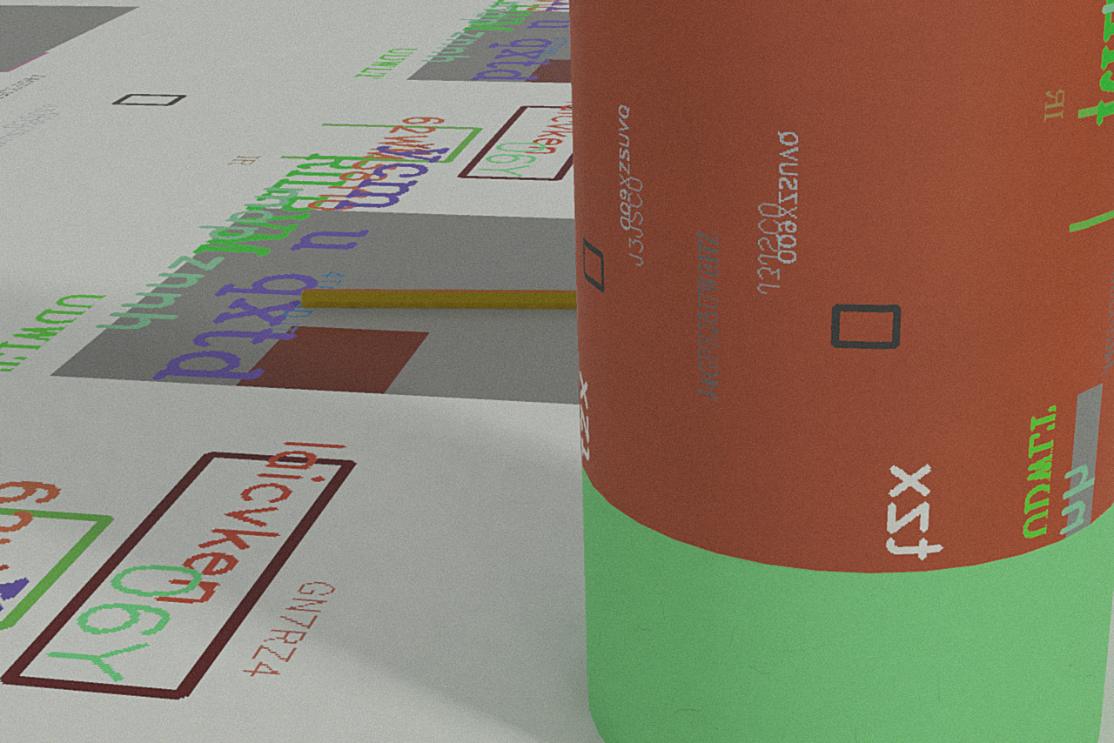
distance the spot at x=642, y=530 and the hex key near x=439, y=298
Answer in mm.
roughly 203 mm

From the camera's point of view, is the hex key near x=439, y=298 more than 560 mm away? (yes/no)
no

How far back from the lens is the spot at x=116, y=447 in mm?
roughly 372 mm

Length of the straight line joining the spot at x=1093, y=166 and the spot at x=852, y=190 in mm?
roughly 30 mm

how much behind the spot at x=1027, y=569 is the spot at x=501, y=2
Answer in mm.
roughly 562 mm

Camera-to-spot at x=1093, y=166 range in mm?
roughly 219 mm

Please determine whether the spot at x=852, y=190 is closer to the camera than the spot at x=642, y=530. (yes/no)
yes

